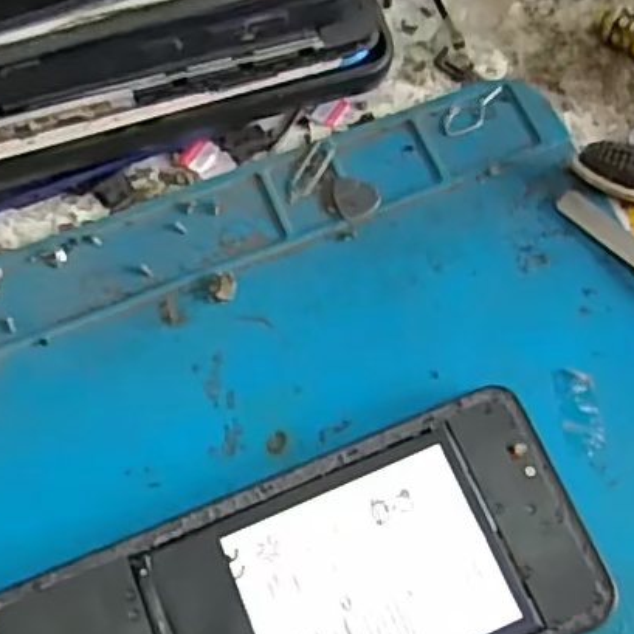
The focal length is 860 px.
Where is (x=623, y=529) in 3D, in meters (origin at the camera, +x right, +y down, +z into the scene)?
(0.089, 0.061, 0.237)

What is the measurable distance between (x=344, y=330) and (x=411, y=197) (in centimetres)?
5.2

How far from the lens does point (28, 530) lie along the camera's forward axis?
0.253 metres

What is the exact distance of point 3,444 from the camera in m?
0.264

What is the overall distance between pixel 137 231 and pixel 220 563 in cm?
11.4

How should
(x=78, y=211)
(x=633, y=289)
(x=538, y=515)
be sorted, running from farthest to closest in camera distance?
1. (x=78, y=211)
2. (x=633, y=289)
3. (x=538, y=515)

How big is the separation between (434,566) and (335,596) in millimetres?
28

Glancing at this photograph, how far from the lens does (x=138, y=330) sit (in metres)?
0.277

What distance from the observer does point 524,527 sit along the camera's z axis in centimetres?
23.2

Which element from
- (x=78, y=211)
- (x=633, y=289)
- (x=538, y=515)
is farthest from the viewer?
(x=78, y=211)

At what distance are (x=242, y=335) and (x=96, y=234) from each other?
0.061 meters

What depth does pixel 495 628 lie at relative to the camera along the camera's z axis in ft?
0.728

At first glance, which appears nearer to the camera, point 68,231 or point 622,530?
point 622,530

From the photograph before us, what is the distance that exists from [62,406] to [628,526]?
0.562ft

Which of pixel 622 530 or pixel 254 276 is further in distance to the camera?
pixel 254 276

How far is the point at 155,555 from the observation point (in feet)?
0.787

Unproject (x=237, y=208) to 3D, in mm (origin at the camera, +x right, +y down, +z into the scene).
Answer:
(-25, -35, 291)

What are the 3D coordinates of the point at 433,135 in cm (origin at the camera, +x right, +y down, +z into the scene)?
(4.0, -6.1, 29.8)

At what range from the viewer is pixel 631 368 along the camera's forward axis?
258 mm

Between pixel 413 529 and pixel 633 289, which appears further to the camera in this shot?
pixel 633 289

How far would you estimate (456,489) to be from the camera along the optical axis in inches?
9.43

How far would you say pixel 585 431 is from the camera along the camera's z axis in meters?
0.250

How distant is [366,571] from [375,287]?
0.296ft
